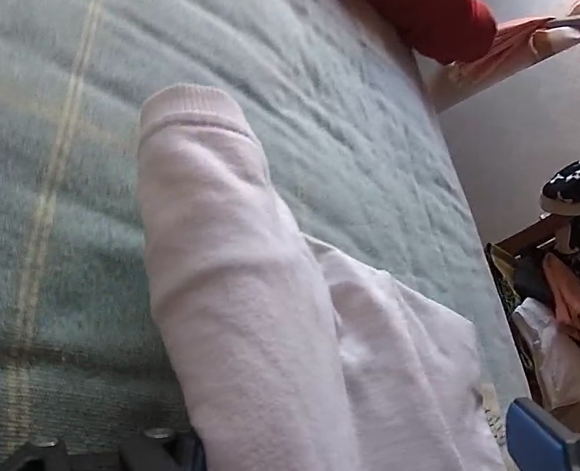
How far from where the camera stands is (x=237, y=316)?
0.440 feet

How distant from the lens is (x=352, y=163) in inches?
17.41

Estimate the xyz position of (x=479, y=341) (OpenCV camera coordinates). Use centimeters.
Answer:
(19.1, 10.7, 50.7)

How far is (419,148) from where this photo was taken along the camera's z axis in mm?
620

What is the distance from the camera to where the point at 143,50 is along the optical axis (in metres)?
0.273

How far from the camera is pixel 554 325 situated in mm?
1066

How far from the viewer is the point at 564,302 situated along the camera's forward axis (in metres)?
1.094

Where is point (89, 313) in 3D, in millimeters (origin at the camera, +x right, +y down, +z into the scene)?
(-74, 27, 183)

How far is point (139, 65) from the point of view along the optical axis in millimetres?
265

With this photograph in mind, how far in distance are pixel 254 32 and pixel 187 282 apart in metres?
0.304

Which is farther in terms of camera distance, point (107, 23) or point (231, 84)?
point (231, 84)

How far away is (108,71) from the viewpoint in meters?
0.244

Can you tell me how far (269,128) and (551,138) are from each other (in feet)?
5.394

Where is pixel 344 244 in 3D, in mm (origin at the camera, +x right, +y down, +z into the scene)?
(37, 6, 358)

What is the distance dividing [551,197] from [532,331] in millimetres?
356

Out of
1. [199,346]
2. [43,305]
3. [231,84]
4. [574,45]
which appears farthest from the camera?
[574,45]

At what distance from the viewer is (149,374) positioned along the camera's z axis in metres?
0.192

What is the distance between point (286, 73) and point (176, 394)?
0.941 feet

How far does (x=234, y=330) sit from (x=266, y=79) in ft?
0.905

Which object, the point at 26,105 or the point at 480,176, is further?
the point at 480,176

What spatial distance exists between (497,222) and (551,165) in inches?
10.91

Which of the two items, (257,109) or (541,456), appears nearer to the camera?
(541,456)

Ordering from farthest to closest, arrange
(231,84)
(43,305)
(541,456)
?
(231,84)
(43,305)
(541,456)
